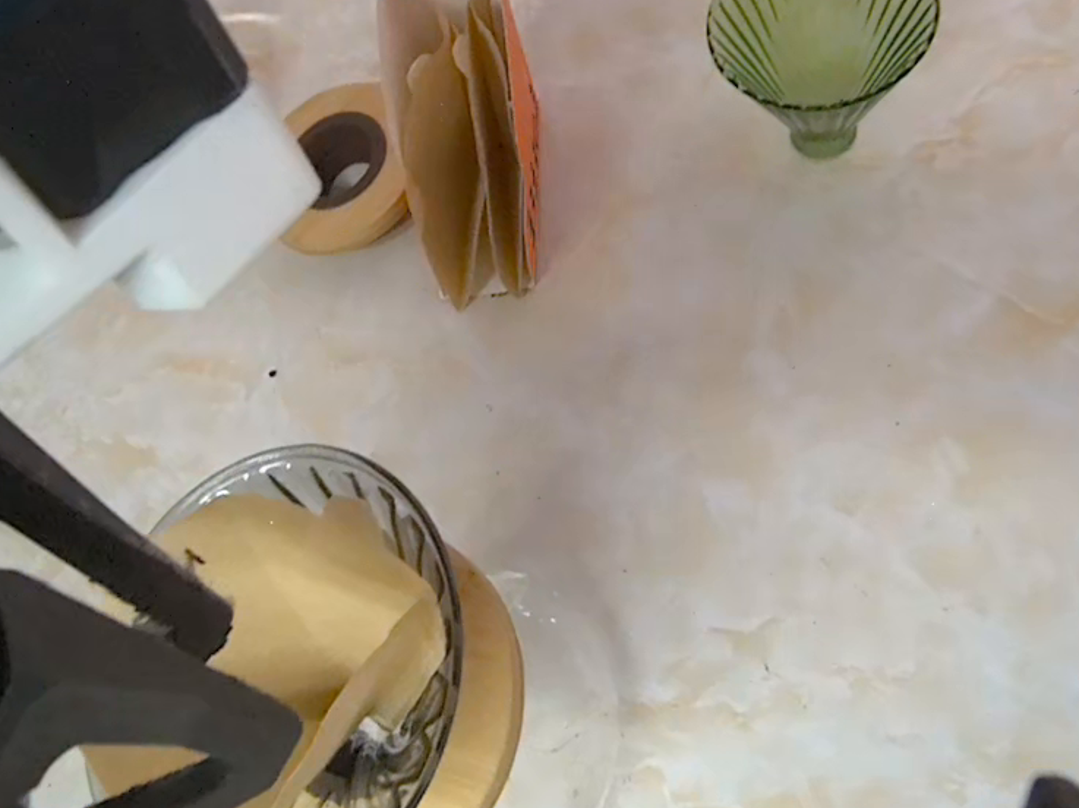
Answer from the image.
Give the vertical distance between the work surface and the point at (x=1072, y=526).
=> About 0.0 inches.
